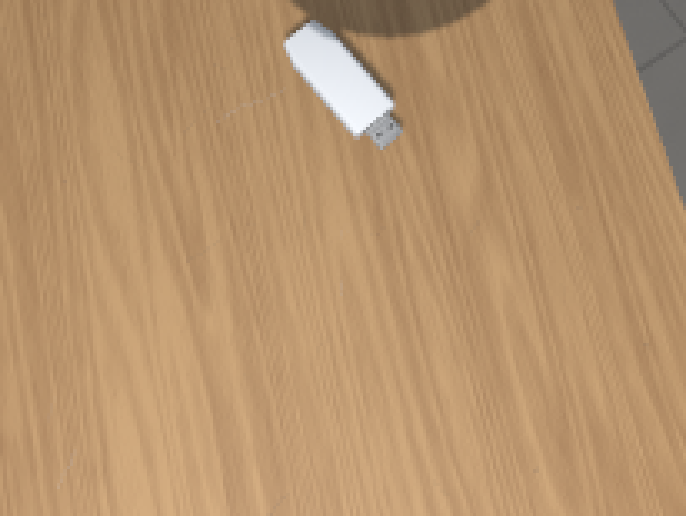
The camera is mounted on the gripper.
Prompt: how far apart point (128, 411) and the plug @ (341, 84)
(A) 4.0 in
(B) 6.9 in
(C) 2.3 in
(D) 1.3 in
Response: (A)

Prompt: Report the depth value at the plug @ (341, 84).
(A) 7.9 in
(B) 2.5 in
(C) 4.4 in
(D) 1.4 in
Response: (A)

Prompt: What's the camera's distance to point (467, 324)?
(A) 8.1 in
(B) 5.1 in
Response: (A)

Prompt: Let me know the depth of point (261, 111).
(A) 5.3 in
(B) 8.2 in
Response: (B)

Prompt: What distance is point (254, 371) from the camera at?
(A) 2.0 in
(B) 4.0 in
(C) 8.0 in
Response: (C)

